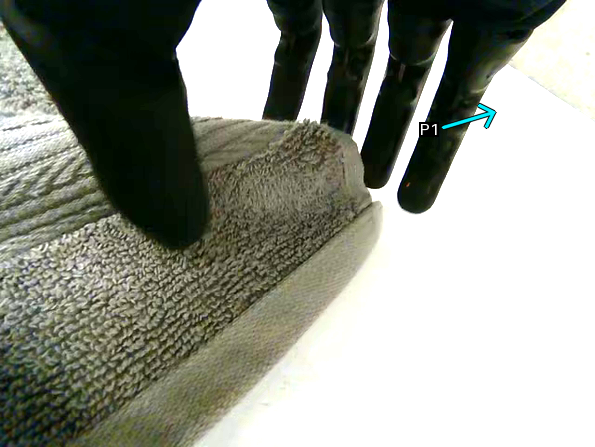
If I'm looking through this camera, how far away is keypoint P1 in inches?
15.0 inches
